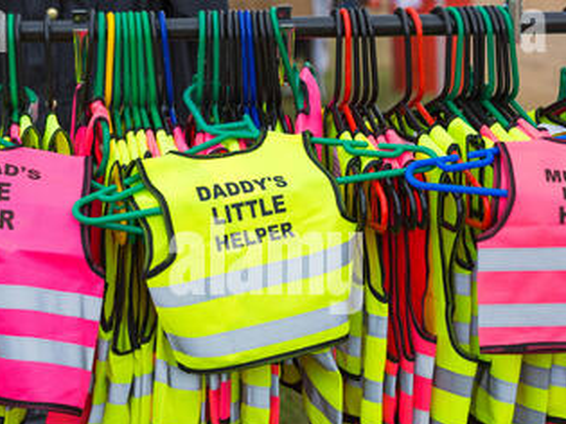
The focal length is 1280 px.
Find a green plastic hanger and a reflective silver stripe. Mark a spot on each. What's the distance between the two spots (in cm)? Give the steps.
Green plastic hanger: pixel (151, 74), depth: about 196.1 cm
Reflective silver stripe: pixel (254, 277), depth: about 181.8 cm
Offset in the image plane: about 35.1 cm
Depth offset = 196.1 - 181.8 = 14.3 cm
Distance = sqrt(offset in the image plane^2 + depth offset^2) = sqrt(35.1^2 + 14.3^2) = 37.9 cm
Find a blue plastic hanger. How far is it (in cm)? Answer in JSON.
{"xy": [168, 67], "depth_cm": 196.5}
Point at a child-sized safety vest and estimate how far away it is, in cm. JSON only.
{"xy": [247, 254], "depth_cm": 181.4}
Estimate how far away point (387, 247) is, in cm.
201.8
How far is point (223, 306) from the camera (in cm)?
180.4
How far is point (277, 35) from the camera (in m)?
1.95
